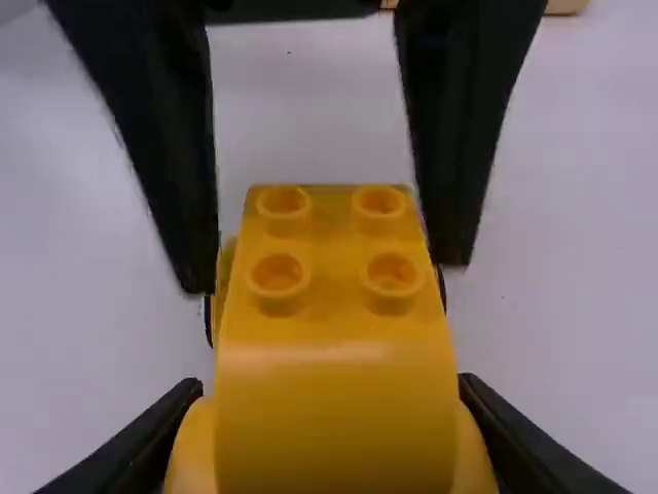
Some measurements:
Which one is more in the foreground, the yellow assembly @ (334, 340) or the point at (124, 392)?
Out of the yellow assembly @ (334, 340) and the point at (124, 392), closest to the camera is the yellow assembly @ (334, 340).
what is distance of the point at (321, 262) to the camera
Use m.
The range from the camera to the point at (321, 262) is 0.070 m.
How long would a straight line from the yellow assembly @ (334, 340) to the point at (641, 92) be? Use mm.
From the yellow assembly @ (334, 340) to the point at (641, 92) it is 294 mm.
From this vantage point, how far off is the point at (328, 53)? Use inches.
Measured from the camera, the point at (328, 53) is 11.5 in away.
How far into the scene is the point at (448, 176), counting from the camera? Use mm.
Relative to the camera, the point at (448, 176) sits at a depth of 80 mm.
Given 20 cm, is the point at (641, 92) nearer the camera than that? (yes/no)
no
